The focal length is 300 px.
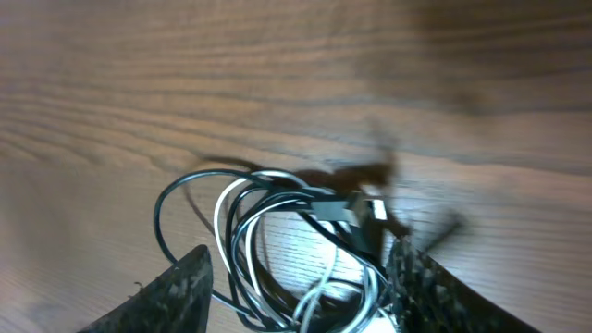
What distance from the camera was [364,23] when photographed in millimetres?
163

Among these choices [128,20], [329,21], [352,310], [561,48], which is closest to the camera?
[561,48]

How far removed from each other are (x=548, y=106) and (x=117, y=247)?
1.135 feet

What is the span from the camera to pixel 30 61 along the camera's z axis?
0.937ft

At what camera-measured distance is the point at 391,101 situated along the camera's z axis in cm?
16.6

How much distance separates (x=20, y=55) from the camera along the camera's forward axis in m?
0.29

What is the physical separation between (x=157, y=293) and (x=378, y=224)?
0.14 metres

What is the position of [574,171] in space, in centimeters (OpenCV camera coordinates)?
(13.3, 0.3, 14.0)

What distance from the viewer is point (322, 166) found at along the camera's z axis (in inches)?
7.47

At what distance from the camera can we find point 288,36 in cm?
18.1

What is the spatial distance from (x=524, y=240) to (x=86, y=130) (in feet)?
1.12

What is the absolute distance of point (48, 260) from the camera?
351mm

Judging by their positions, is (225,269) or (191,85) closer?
(191,85)

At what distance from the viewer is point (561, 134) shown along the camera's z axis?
0.458ft

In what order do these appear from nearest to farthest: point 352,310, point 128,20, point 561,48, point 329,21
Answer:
point 561,48 < point 329,21 < point 352,310 < point 128,20

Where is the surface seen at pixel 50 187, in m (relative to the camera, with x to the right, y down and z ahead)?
(-0.259, 0.024, 0.317)

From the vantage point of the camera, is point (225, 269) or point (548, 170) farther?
point (225, 269)

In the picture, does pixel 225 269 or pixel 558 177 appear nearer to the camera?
pixel 558 177

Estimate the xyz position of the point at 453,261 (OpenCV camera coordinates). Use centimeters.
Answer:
(9.2, 5.5, 17.0)

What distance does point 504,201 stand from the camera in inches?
6.07

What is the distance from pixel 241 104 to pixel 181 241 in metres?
0.13

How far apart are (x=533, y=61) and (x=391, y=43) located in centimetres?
6.5

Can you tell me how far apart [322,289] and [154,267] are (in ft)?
0.54
